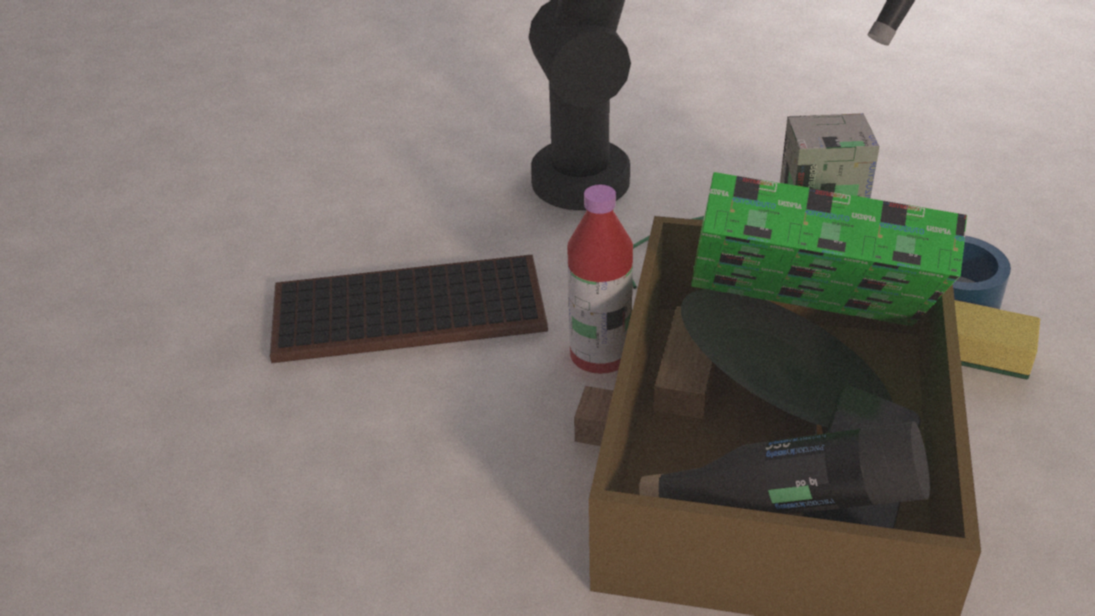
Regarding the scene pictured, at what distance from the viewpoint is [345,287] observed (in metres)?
1.302

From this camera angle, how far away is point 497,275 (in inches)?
51.76

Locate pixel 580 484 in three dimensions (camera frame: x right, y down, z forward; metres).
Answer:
(0.031, 0.167, 1.083)

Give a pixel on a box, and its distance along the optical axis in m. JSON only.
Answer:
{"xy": [826, 249], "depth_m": 0.994}

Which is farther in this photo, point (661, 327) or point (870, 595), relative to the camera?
point (661, 327)

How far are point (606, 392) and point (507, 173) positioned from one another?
0.473 m

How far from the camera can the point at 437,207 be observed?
1.452 m

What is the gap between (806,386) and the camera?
1093 mm

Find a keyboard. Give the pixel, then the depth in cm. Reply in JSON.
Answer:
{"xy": [405, 308], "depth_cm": 126.9}

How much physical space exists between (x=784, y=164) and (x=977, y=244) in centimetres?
24.4

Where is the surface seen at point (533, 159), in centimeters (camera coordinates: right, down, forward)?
(-1.8, -19.1, 147.0)

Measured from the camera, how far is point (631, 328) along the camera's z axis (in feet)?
3.514

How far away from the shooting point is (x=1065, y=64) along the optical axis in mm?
1689

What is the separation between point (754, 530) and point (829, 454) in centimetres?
8.3

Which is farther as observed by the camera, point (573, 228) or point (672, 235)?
point (573, 228)

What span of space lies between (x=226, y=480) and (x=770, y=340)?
1.813 ft

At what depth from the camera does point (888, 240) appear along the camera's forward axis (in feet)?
3.259

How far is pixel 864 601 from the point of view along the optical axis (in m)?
0.922

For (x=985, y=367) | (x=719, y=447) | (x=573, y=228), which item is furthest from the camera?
(x=573, y=228)
